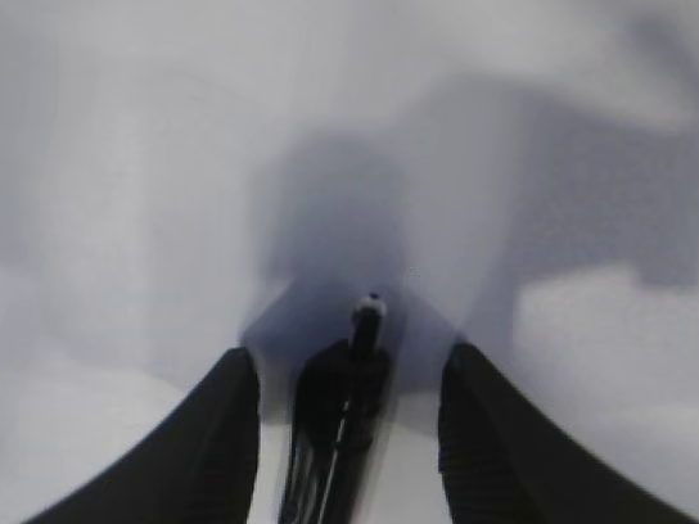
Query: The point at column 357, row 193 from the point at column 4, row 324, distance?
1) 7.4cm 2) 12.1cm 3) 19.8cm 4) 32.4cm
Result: 1
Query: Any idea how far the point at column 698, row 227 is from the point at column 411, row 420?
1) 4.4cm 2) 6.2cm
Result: 2
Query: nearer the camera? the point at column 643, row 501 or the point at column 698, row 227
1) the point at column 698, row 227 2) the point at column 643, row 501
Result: 2
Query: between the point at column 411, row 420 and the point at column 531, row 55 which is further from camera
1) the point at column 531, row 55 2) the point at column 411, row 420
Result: 2
